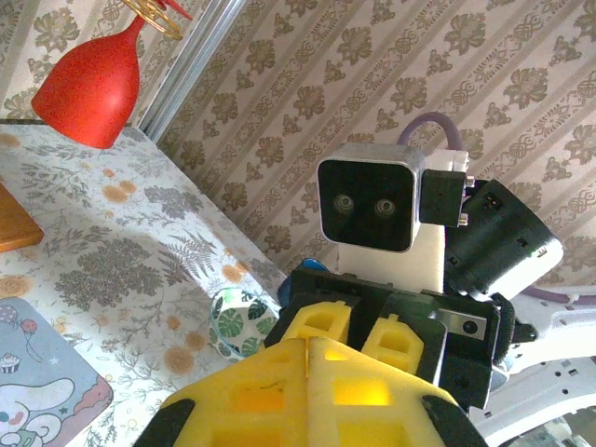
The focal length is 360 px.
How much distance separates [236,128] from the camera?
0.803m

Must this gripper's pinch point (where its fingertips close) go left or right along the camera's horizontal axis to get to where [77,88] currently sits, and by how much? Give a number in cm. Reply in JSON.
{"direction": "left", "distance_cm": 21.7}

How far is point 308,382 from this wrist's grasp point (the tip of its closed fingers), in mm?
25

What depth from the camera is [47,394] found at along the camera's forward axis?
0.277 m

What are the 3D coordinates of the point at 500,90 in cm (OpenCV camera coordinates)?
(35.1, -23.5, 63.3)

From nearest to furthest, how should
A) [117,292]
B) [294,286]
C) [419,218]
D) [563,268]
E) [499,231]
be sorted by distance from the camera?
[419,218], [294,286], [499,231], [117,292], [563,268]

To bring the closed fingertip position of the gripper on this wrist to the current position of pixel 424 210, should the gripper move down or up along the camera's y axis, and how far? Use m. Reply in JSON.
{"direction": "up", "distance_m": 0.040}

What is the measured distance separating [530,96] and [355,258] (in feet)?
2.055

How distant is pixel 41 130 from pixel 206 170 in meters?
0.332

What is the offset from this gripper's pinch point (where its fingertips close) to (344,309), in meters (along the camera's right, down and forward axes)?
(0.016, 0.001, 0.057)

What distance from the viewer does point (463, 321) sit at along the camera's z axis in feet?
0.515

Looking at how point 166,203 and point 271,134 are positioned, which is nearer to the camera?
point 166,203

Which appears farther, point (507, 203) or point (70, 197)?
point (70, 197)

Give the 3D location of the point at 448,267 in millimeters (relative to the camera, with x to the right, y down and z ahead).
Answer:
(90, 27, 222)

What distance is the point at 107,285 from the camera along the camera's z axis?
471mm

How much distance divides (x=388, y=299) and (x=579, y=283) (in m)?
0.705

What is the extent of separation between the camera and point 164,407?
2.46 inches

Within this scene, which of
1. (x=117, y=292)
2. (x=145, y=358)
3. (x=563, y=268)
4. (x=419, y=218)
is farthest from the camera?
(x=563, y=268)

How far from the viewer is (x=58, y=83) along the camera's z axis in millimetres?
346

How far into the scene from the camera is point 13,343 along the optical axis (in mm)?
285

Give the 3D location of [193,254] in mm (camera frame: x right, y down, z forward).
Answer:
(-187, 53, 627)

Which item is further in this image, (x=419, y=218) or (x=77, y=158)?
(x=77, y=158)

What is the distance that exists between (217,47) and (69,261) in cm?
54.4

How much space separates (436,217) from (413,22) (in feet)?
2.093

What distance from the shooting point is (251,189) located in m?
0.823

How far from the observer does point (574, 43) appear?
0.587m

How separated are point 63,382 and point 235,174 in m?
0.592
